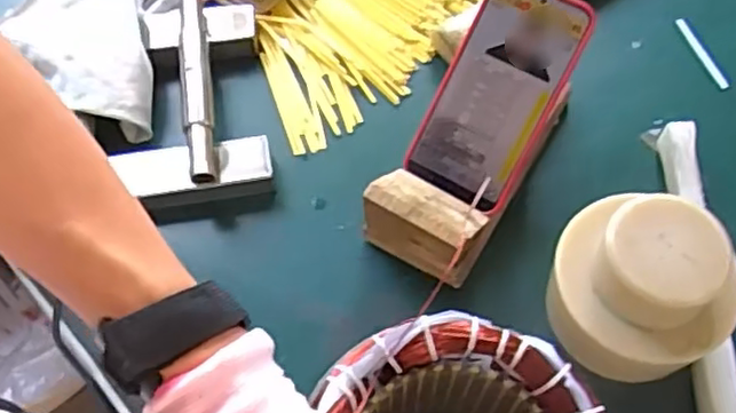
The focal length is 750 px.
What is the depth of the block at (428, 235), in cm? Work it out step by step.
Opposite edges: (363, 192), (479, 255)
Actual size ≈ 9.4 cm
Size in the image = √((479 − 363)² + (255 − 192)²) = 132 px
Depth = focal length × actual size / size in the image = 750 × 9.4 / 132 = 53.4 cm
